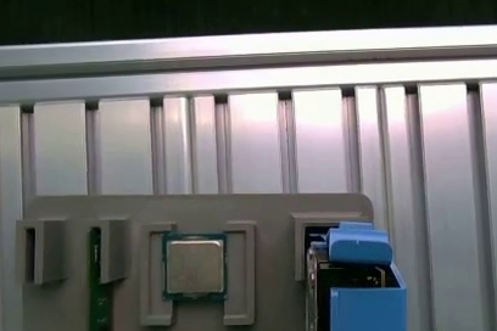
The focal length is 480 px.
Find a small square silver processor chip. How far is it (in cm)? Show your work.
Position in the image: (193, 258)
Opposite edges: (194, 236), (194, 297)
Size in pixels = 297 - 236 = 61 px
Physical size ≈ 3.4 cm
Distance = focal length × physical size / size in pixels = 480 × 3.4 / 61 = 26.8 cm
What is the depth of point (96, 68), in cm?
29.2
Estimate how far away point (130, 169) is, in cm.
28.9
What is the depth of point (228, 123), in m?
0.295
